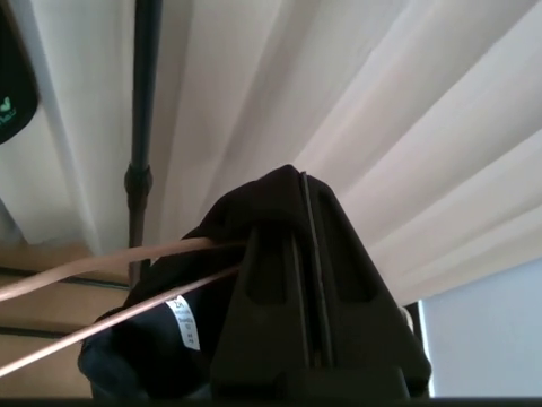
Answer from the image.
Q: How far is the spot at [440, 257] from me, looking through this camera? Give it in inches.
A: approx. 41.4 inches
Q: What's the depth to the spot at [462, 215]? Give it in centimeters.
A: approx. 85.4 centimeters
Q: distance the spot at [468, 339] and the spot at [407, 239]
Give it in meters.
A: approx. 0.460 meters
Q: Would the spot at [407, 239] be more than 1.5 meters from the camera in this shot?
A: no
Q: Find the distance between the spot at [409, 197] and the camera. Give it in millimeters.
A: approx. 824 millimeters
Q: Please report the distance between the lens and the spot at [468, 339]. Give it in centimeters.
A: approx. 116.2 centimeters
